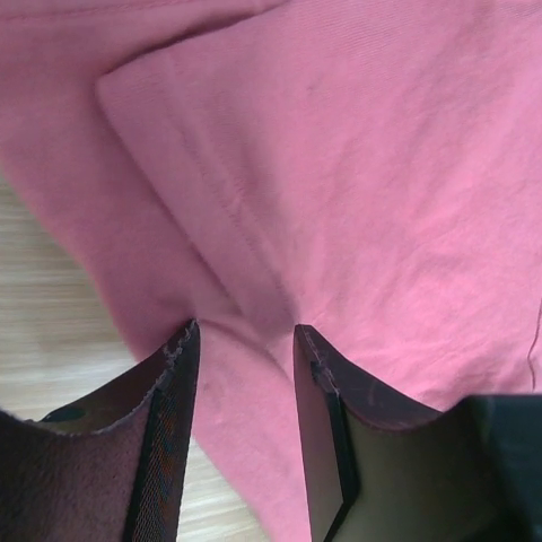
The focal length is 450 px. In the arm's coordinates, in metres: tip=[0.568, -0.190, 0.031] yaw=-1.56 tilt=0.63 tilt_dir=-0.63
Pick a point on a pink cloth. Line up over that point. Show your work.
Pink cloth: pixel (384, 174)
Spot straight below the gripper: (237, 315)
Gap right in the image ≈ 0.057 m
Gap up in the image ≈ 0.046 m
Image right, in the arm's axes = (cos(yaw), sin(yaw)) = (cos(-1.56), sin(-1.56)) = (0.011, -1.000)
Image up, in the arm's axes = (-sin(yaw), cos(yaw)) = (1.000, 0.011)
Move = gap right · image right + gap up · image up = 0.057 · (0.011, -1.000) + 0.046 · (1.000, 0.011) = (0.047, -0.056) m
Target = tip + move = (0.568, -0.190) + (0.047, -0.056) = (0.615, -0.246) m
Distance to move = √(0.047² + (-0.056)²) = 0.073 m
Lined up to begin with (within 0.02 m)? 0.073 ≥ 0.02, so no
